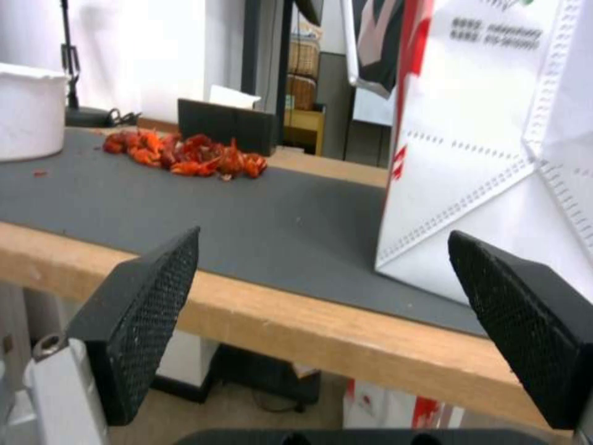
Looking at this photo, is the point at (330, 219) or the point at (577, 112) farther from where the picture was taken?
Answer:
I think the point at (330, 219).
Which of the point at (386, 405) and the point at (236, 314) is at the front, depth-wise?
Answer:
The point at (236, 314) sits closer.
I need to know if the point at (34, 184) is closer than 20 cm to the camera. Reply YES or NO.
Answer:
NO.
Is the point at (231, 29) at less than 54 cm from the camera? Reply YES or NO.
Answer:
NO.
